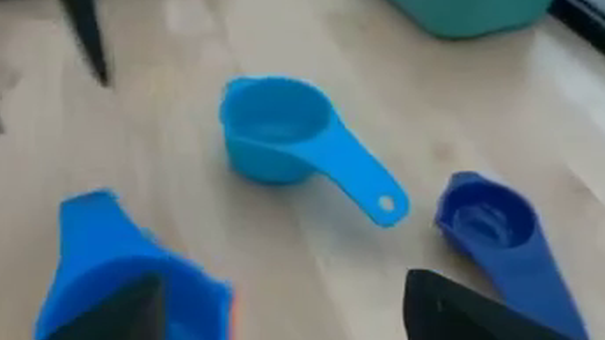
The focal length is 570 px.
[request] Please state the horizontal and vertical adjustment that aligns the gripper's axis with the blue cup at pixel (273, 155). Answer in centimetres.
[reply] 1.5 cm to the right / 4.1 cm down
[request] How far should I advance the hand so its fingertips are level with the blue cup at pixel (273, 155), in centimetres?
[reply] 22.9 cm
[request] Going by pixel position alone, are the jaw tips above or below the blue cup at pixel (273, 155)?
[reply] below
